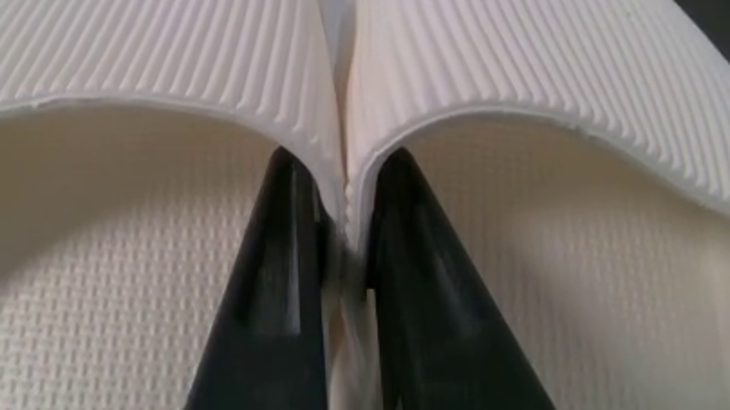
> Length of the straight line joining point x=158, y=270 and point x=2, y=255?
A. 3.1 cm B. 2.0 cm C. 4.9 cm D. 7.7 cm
C
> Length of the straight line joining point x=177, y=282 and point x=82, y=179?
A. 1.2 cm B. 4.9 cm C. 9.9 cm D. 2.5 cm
B
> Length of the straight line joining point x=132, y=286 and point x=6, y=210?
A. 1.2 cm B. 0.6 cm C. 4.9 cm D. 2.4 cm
C
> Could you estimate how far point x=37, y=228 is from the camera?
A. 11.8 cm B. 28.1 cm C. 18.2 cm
C
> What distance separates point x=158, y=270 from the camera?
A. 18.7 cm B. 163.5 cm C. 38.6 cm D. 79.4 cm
A
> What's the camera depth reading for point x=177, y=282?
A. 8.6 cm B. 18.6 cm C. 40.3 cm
B
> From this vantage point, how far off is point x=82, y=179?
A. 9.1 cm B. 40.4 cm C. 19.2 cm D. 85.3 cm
C
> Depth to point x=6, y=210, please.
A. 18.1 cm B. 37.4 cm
A
